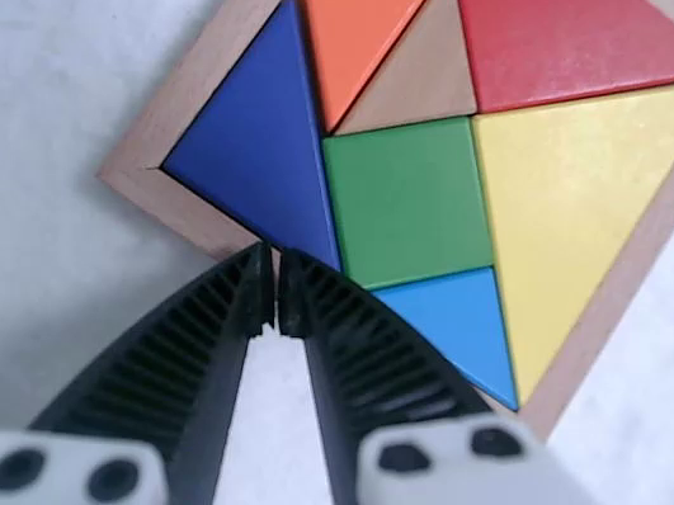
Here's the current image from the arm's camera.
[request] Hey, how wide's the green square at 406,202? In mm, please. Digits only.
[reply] 34
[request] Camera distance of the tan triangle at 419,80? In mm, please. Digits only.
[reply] 129
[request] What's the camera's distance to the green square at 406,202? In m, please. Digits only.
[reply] 0.129
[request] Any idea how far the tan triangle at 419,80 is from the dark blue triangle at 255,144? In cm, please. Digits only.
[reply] 4.0
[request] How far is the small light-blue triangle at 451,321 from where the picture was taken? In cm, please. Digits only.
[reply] 12.9
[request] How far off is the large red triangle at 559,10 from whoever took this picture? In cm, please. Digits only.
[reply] 13.4
